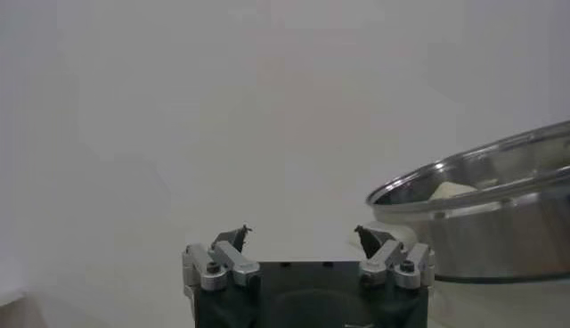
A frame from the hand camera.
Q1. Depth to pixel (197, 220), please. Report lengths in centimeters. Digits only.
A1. 59.0

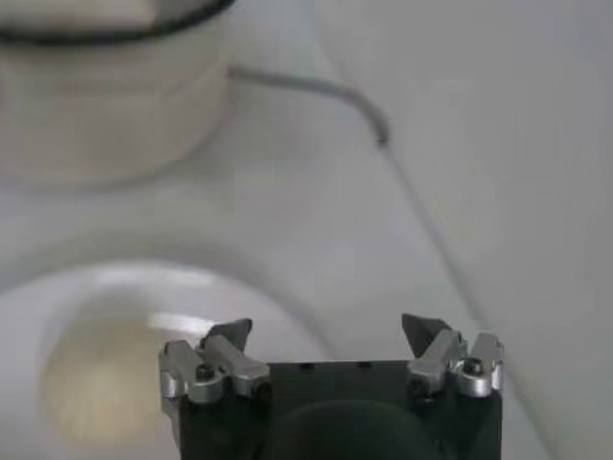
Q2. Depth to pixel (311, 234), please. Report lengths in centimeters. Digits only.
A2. 40.1

